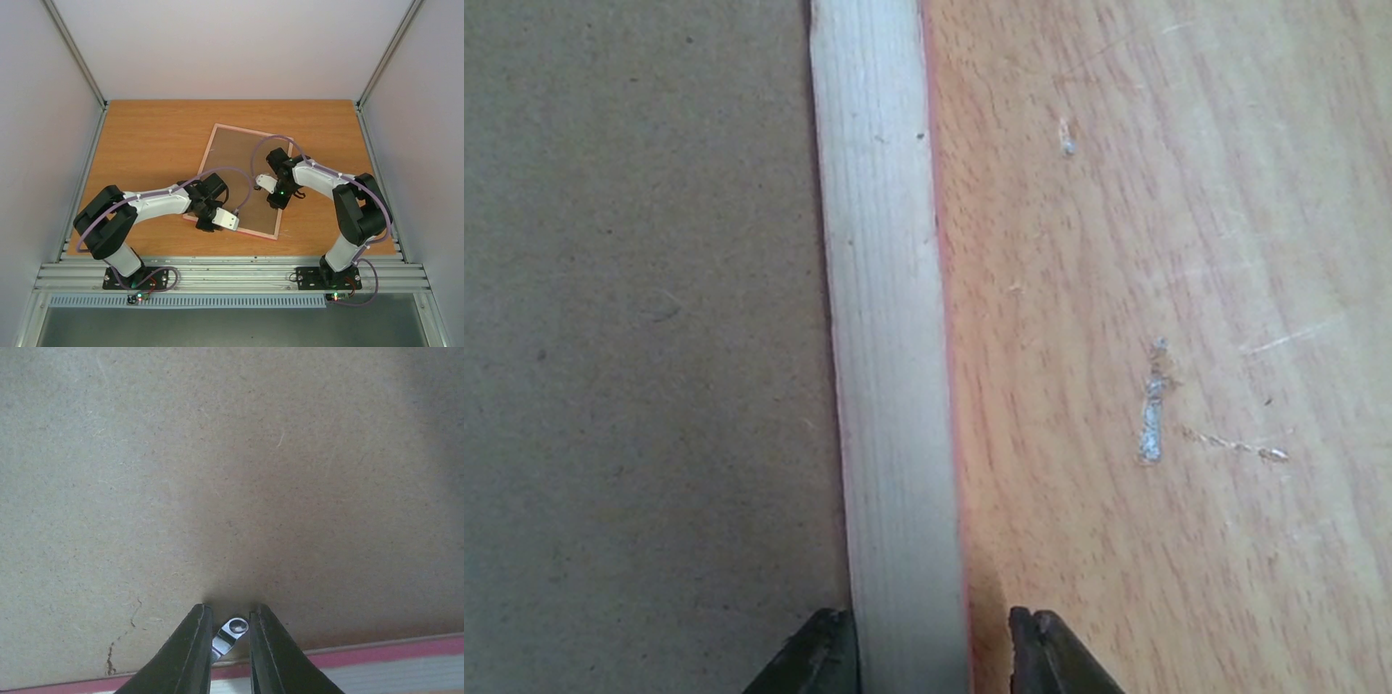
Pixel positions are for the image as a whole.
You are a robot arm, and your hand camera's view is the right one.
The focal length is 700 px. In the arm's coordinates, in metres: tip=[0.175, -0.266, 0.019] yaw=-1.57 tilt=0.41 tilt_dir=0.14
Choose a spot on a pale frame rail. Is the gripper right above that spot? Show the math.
Pale frame rail: pixel (885, 337)
Spot straight below the gripper: (940, 633)
Gap right in the image ≈ -0.009 m
Gap up in the image ≈ 0.043 m
Image right, in the arm's axes = (cos(yaw), sin(yaw)) = (cos(-1.57), sin(-1.57)) = (0.001, -1.000)
Image up, in the arm's axes = (-sin(yaw), cos(yaw)) = (1.000, 0.001)
Move = gap right × image right + gap up × image up = -0.009 × (0.001, -1.000) + 0.043 × (1.000, 0.001) = (0.043, 0.009) m
New position = tip + move = (0.175, -0.266) + (0.043, 0.009) = (0.218, -0.257) m
Distance to move = √(0.043² + 0.009²) = 0.044 m
Lined up (within 0.02 m)? 0.044 ≥ 0.02, so no
